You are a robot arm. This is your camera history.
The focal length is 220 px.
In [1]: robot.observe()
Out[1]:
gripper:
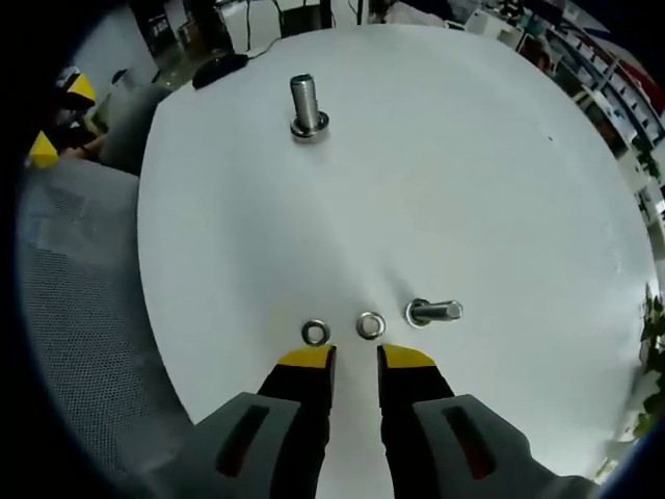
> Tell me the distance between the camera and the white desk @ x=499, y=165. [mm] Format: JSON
{"estimate_mm": 184}
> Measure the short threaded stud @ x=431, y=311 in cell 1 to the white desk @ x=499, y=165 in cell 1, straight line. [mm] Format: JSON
{"estimate_mm": 190}
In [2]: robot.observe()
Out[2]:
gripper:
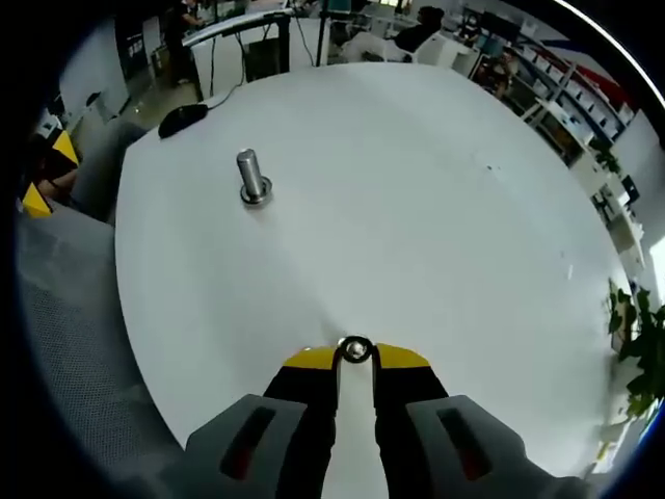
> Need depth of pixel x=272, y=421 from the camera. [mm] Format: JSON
{"estimate_mm": 45}
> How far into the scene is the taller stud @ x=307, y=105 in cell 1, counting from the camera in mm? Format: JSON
{"estimate_mm": 151}
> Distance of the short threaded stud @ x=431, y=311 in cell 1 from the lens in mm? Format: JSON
{"estimate_mm": 105}
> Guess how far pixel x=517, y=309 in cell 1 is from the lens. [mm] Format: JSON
{"estimate_mm": 141}
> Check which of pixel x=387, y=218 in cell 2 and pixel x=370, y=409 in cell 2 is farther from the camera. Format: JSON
{"estimate": "pixel x=387, y=218 in cell 2"}
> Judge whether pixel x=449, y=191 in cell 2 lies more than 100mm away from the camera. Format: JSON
{"estimate": true}
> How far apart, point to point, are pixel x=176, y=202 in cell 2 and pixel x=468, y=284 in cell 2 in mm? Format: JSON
{"estimate_mm": 369}
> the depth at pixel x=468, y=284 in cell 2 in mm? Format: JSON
{"estimate_mm": 215}
